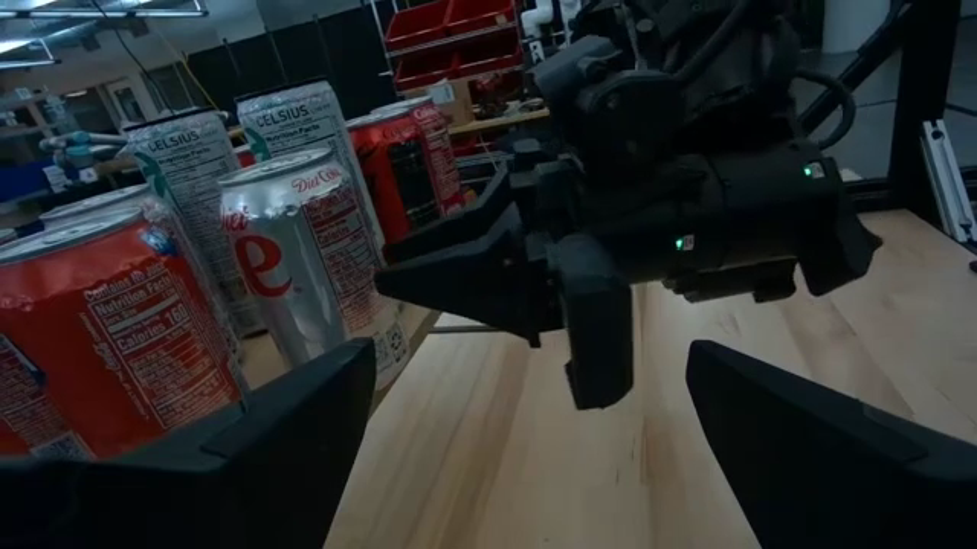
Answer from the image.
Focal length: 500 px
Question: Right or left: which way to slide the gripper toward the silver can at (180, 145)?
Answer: left

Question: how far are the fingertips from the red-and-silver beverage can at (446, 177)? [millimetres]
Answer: roughly 314 millimetres

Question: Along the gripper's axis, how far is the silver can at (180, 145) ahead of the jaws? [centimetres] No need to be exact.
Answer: roughly 22 centimetres

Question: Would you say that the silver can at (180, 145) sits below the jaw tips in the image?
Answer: no

